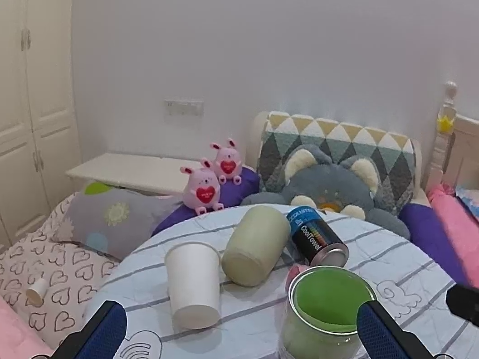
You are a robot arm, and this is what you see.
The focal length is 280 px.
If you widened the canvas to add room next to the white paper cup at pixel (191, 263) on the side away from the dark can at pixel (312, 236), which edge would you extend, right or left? left
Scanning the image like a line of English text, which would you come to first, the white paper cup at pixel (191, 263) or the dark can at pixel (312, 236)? the white paper cup
